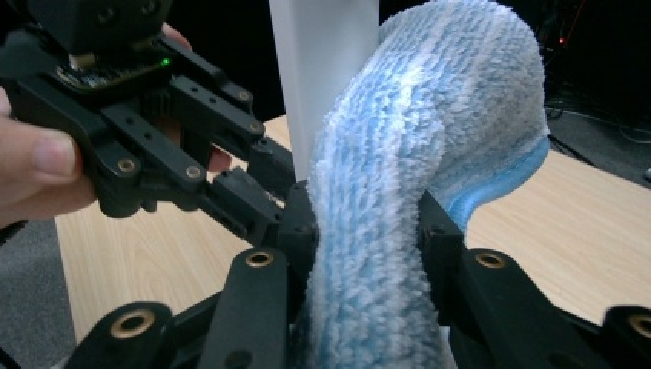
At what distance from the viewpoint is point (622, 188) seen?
41.6 centimetres

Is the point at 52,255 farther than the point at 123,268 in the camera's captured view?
Yes

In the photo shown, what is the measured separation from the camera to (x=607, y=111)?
1.668 m

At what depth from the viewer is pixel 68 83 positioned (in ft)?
0.403

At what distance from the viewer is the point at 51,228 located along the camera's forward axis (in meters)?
1.288

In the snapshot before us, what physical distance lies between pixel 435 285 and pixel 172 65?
149mm

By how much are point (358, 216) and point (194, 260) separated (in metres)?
0.321

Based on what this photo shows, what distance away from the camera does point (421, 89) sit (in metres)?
0.082

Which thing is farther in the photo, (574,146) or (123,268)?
(574,146)

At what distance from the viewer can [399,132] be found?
0.256 ft

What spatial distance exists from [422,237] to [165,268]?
33.7cm

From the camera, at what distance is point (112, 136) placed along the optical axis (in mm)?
128

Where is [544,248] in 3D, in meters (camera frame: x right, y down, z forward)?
(0.230, 0.067, 0.347)

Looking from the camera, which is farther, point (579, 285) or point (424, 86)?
point (579, 285)

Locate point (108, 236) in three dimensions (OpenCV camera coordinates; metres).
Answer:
(-0.249, 0.060, 0.381)

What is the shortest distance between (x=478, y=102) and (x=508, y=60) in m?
0.014

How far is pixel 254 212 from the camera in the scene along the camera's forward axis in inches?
4.91
